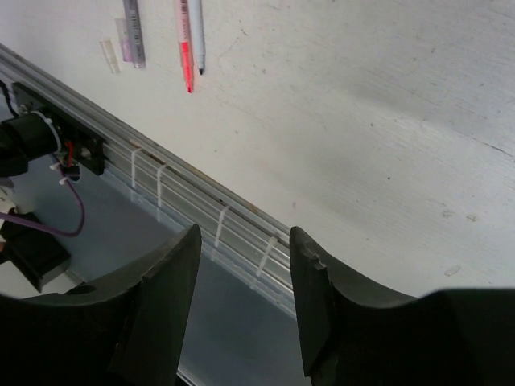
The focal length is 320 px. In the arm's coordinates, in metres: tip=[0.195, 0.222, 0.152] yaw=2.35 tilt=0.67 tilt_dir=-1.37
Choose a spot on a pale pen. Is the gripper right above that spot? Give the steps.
Pale pen: pixel (197, 36)
Spot straight below the gripper: (346, 145)
Offset right in the image: about -0.138 m
Offset up in the image: about 0.071 m
Image right, in the arm's axes = (cos(yaw), sin(yaw)) = (cos(2.35), sin(2.35)) = (-0.703, 0.711)
Image up, in the arm's axes = (-sin(yaw), cos(yaw)) = (-0.711, -0.703)
Move = offset right * image right + offset up * image up = -0.138 * (-0.703, 0.711) + 0.071 * (-0.711, -0.703) = (0.047, -0.148) m
Target = tip + move = (0.195, 0.222) + (0.047, -0.148) = (0.242, 0.074) m
Distance to move = sqrt(0.047^2 + (-0.148)^2) = 0.155 m
Lined up (within 0.02 m)? 0.155 >= 0.02, so no
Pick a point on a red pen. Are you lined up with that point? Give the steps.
Red pen: pixel (186, 48)
Spot straight below the gripper: (346, 145)
Offset right in the image: about -0.152 m
Offset up in the image: about 0.061 m
Image right, in the arm's axes = (cos(yaw), sin(yaw)) = (cos(2.35), sin(2.35)) = (-0.703, 0.711)
Image up, in the arm's axes = (-sin(yaw), cos(yaw)) = (-0.711, -0.703)
Move = offset right * image right + offset up * image up = -0.152 * (-0.703, 0.711) + 0.061 * (-0.711, -0.703) = (0.063, -0.151) m
Target = tip + move = (0.195, 0.222) + (0.063, -0.151) = (0.258, 0.071) m
Distance to move = sqrt(0.063^2 + (-0.151)^2) = 0.164 m
Lined up (within 0.02 m)? 0.164 >= 0.02, so no
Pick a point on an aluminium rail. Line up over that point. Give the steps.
Aluminium rail: pixel (202, 202)
Spot straight below the gripper: (346, 145)
Offset right in the image: about -0.164 m
Offset up in the image: about -0.112 m
Image right, in the arm's axes = (cos(yaw), sin(yaw)) = (cos(2.35), sin(2.35)) = (-0.703, 0.711)
Image up, in the arm's axes = (-sin(yaw), cos(yaw)) = (-0.711, -0.703)
Move = offset right * image right + offset up * image up = -0.164 * (-0.703, 0.711) + (-0.112) * (-0.711, -0.703) = (0.195, -0.038) m
Target = tip + move = (0.195, 0.222) + (0.195, -0.038) = (0.390, 0.184) m
Distance to move = sqrt(0.195^2 + (-0.038)^2) = 0.199 m
Lined up already (within 0.02 m)? 0.199 >= 0.02, so no
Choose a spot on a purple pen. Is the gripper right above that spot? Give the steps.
Purple pen: pixel (133, 33)
Spot straight below the gripper: (346, 145)
Offset right in the image: about -0.217 m
Offset up in the image: about 0.071 m
Image right, in the arm's axes = (cos(yaw), sin(yaw)) = (cos(2.35), sin(2.35)) = (-0.703, 0.711)
Image up, in the arm's axes = (-sin(yaw), cos(yaw)) = (-0.711, -0.703)
Move = offset right * image right + offset up * image up = -0.217 * (-0.703, 0.711) + 0.071 * (-0.711, -0.703) = (0.102, -0.204) m
Target = tip + move = (0.195, 0.222) + (0.102, -0.204) = (0.297, 0.018) m
Distance to move = sqrt(0.102^2 + (-0.204)^2) = 0.228 m
Lined up (within 0.02 m)? 0.228 >= 0.02, so no
